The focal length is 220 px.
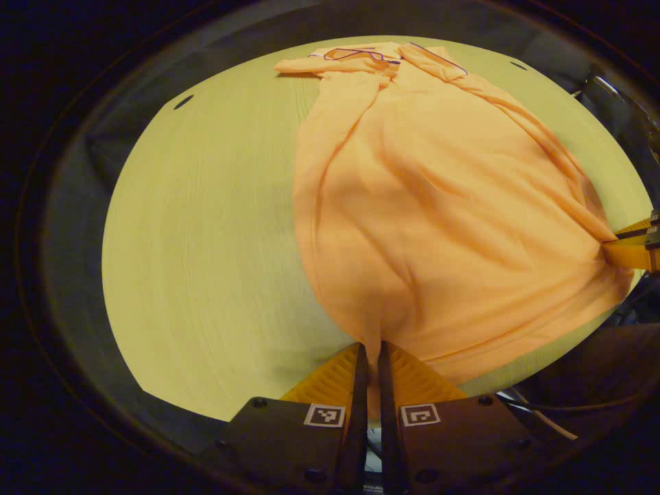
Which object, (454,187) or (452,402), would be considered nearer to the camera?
(452,402)

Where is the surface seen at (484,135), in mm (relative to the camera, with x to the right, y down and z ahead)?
(144, -130, 150)

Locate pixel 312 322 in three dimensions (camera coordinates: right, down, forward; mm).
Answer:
(-13, 57, 140)

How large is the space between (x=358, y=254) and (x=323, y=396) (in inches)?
3.88

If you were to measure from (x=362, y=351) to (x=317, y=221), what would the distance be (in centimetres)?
10.3

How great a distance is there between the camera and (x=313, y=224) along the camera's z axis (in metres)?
0.154

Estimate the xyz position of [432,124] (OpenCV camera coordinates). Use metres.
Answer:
(0.089, -0.133, 0.160)

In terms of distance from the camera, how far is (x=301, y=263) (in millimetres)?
151

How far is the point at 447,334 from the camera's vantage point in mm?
121

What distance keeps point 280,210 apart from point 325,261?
2.31 inches

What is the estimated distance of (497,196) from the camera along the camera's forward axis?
0.133 meters

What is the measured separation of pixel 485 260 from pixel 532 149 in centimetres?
16.7

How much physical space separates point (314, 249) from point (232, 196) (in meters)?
0.099

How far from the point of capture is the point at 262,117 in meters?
0.211

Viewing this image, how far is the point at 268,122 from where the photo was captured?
20.5 centimetres

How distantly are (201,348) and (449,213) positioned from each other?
0.781ft

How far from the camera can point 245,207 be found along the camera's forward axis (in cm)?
17.3

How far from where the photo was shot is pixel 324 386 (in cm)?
8.7

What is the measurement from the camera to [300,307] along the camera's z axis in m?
0.144

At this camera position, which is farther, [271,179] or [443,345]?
[271,179]
